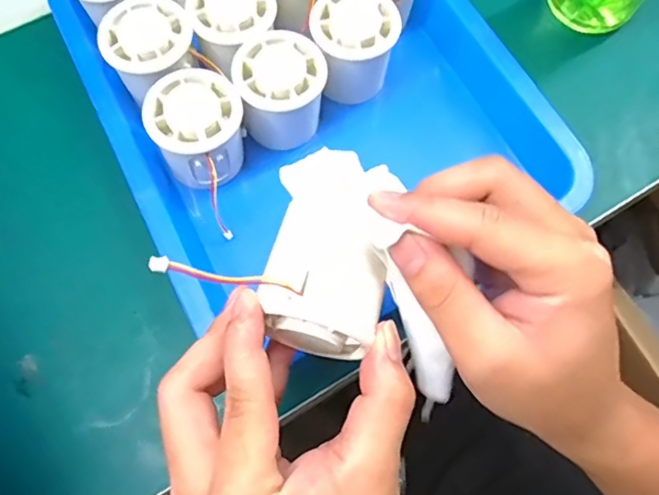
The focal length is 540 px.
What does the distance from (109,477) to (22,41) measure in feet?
1.019

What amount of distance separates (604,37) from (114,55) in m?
0.357

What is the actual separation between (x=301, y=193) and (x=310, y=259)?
3.2 cm

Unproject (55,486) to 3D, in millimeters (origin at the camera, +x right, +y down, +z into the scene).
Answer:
(-153, 133, 296)

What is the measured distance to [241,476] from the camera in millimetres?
183

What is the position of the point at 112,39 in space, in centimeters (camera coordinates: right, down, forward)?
(-13.5, -12.9, 33.2)

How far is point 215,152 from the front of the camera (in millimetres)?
326

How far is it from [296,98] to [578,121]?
0.701 ft

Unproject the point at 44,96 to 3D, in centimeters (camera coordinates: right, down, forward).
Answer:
(-20.1, -10.6, 37.4)

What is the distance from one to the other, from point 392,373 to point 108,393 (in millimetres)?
198

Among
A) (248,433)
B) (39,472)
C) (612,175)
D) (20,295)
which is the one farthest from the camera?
(612,175)

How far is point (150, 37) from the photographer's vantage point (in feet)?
1.090

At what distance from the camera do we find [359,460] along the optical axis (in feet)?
0.662

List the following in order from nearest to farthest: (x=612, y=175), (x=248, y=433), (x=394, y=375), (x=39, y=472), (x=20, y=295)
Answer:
(x=248, y=433) → (x=394, y=375) → (x=39, y=472) → (x=20, y=295) → (x=612, y=175)

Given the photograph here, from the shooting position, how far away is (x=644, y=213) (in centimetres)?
94.3

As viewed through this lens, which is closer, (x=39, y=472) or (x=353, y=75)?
(x=39, y=472)

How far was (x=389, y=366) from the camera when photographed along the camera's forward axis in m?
0.211

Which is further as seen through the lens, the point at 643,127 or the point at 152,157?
the point at 643,127

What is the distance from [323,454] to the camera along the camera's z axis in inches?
8.18

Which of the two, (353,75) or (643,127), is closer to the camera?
(353,75)

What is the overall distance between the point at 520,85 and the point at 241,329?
0.867ft

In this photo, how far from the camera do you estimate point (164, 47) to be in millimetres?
330

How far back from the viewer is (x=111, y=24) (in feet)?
1.094
